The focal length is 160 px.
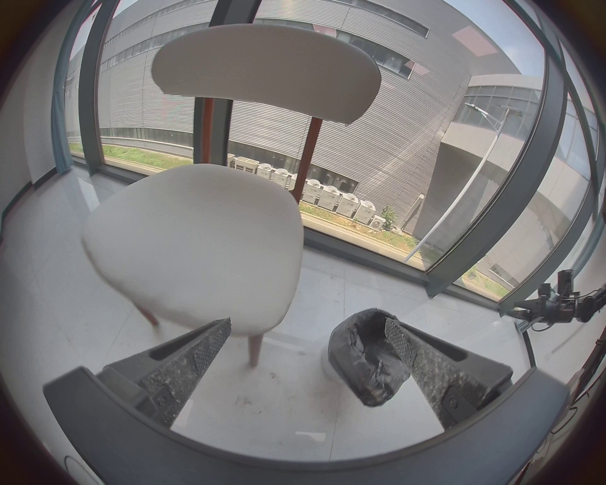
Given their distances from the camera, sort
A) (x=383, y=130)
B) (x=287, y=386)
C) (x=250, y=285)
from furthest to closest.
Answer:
(x=383, y=130)
(x=287, y=386)
(x=250, y=285)

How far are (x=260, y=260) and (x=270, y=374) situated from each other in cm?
46.7

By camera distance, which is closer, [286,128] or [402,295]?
[286,128]

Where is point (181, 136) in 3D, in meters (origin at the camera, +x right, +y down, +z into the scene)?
(-0.563, -0.492, 0.564)

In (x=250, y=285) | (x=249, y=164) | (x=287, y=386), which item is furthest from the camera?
(x=249, y=164)

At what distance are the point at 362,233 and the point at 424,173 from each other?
1.446ft

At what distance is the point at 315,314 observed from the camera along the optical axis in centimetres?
63.4

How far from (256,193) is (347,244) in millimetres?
707

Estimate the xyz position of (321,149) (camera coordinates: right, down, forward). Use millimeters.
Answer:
(77, -400, 641)

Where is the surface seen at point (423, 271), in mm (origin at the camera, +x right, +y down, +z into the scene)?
(833, 202, 977)

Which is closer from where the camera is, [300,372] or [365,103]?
[365,103]

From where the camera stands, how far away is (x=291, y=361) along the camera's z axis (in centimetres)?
48.5

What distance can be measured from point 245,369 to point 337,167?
85.2 cm

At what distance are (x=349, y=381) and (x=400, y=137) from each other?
2.791 feet

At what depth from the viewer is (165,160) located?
25.39 inches

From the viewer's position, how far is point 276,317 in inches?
6.88

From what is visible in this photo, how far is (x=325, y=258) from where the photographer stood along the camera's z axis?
2.856ft

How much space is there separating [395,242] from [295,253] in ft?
2.75

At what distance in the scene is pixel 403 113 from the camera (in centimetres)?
47.4

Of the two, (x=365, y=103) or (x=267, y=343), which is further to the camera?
(x=267, y=343)

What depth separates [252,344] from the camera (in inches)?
11.09

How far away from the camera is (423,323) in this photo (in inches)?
29.09

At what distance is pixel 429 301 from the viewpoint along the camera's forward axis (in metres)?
0.87
